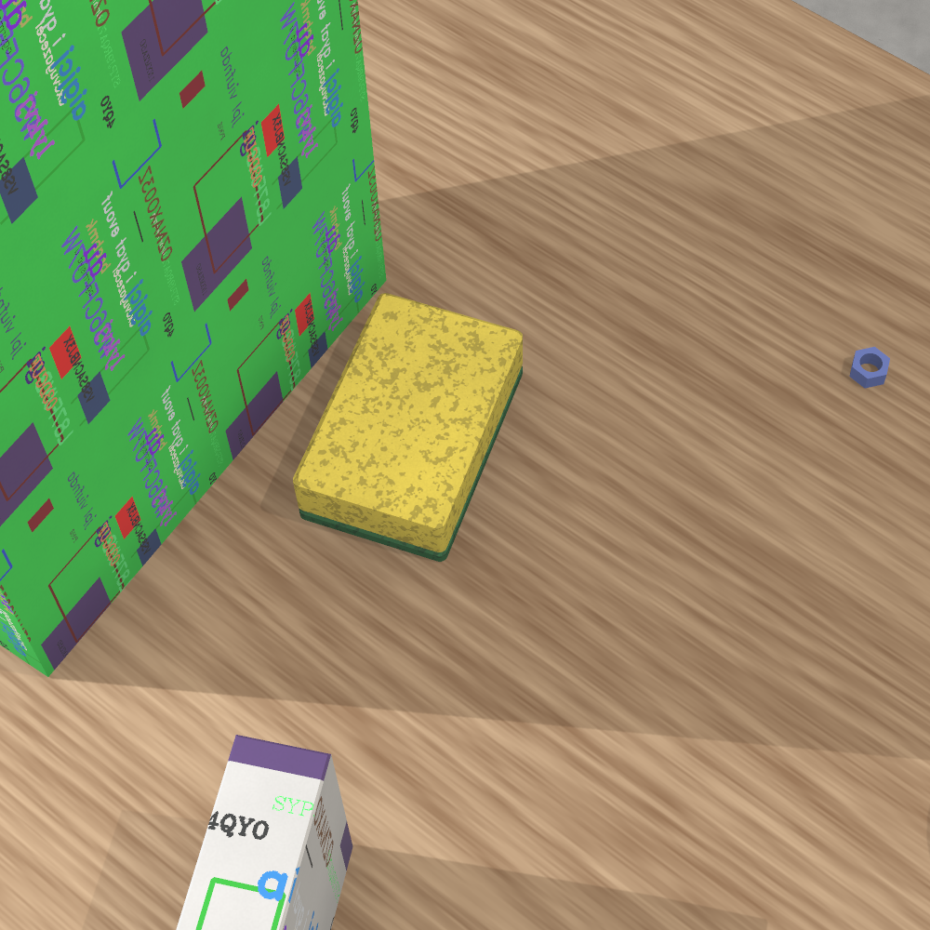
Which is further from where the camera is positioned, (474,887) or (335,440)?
(335,440)

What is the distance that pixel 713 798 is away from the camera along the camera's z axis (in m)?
0.602

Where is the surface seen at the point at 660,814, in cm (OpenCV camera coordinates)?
(6.4, 11.4, 59.9)

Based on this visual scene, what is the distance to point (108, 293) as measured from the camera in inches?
21.21

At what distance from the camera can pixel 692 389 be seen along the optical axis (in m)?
0.682

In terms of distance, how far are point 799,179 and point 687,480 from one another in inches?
5.80

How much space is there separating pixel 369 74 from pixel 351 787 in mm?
311

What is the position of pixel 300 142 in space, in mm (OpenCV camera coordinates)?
(-53, -104, 595)

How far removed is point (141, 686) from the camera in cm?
62.7

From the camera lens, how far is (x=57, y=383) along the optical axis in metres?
0.539

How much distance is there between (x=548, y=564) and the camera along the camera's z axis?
64.7 cm

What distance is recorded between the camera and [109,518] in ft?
1.999

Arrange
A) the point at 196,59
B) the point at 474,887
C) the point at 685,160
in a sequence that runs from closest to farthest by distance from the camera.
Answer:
the point at 196,59
the point at 474,887
the point at 685,160

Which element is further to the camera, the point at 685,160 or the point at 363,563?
the point at 685,160

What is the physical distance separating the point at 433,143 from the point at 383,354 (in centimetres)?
12.5

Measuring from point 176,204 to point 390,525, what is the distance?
146mm

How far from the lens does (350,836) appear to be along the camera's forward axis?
0.586 m

